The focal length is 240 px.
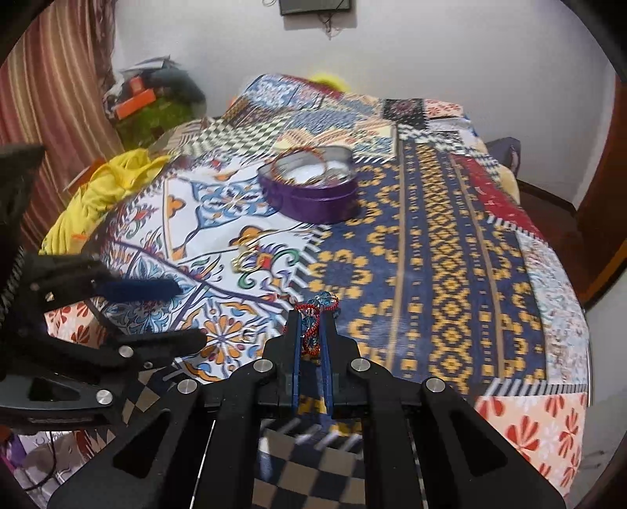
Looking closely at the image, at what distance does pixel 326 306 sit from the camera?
138 millimetres

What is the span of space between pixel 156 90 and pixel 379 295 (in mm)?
1766

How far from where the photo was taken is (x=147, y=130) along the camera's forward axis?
1175 mm

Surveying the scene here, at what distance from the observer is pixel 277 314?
5.77 inches

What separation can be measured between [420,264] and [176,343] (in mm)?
158

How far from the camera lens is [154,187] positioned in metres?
0.228

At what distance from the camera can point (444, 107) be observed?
536 millimetres

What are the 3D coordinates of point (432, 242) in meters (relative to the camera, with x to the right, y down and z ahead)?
(0.097, -0.013, 0.167)

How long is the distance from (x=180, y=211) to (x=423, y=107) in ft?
2.335

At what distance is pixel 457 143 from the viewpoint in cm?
35.0

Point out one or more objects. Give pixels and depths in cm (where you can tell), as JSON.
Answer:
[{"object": "patchwork bedspread", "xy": [451, 251], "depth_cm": 15.8}, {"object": "red-and-blue beaded bracelet", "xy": [316, 313]}]

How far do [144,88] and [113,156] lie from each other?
0.598 m

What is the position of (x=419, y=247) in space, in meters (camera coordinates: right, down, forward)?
(0.084, -0.009, 0.165)

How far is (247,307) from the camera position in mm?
152

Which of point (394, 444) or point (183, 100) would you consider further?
point (183, 100)

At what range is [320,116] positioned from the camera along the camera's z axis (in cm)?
35.4

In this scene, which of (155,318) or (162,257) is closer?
(155,318)
